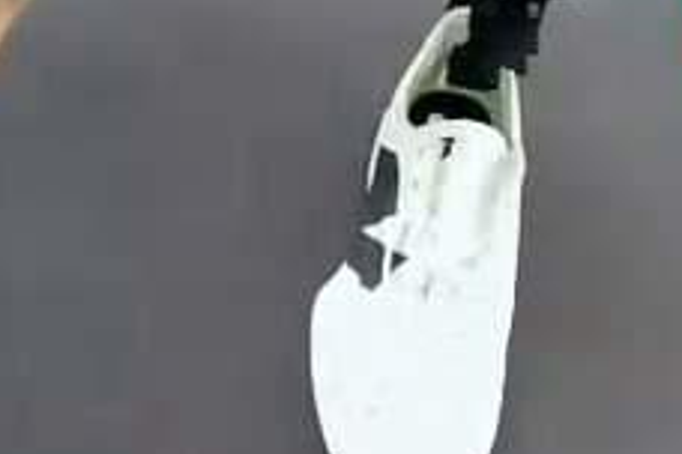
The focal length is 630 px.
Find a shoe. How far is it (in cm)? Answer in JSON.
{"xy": [414, 312], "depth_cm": 31.7}
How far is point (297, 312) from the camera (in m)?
0.379
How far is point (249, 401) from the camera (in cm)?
35.5
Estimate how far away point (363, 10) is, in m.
0.483
